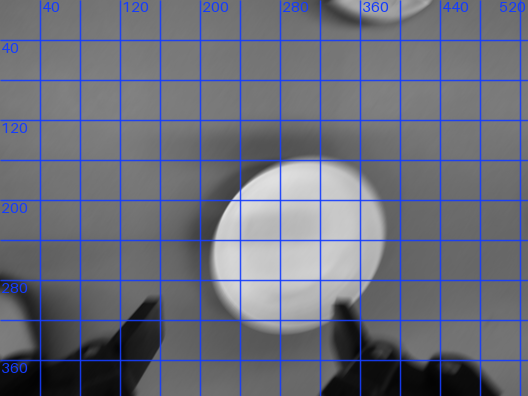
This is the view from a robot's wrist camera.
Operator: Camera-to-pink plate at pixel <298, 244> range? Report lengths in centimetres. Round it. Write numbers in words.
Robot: thirty-seven centimetres
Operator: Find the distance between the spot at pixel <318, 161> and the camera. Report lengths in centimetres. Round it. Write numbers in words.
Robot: thirty-four centimetres
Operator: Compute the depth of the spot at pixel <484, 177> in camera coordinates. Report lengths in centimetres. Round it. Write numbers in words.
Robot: forty-two centimetres
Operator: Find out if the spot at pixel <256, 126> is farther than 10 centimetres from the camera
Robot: yes
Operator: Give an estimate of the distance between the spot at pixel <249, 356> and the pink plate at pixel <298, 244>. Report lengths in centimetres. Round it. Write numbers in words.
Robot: sixteen centimetres
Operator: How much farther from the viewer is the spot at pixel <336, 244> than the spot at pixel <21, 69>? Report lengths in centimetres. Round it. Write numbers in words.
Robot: eleven centimetres
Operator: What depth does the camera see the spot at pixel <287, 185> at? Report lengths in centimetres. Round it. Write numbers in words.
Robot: thirty-five centimetres
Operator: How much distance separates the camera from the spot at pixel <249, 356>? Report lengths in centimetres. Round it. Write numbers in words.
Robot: forty centimetres
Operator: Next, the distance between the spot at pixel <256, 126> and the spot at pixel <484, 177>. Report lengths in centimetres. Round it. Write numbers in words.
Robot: thirty-two centimetres
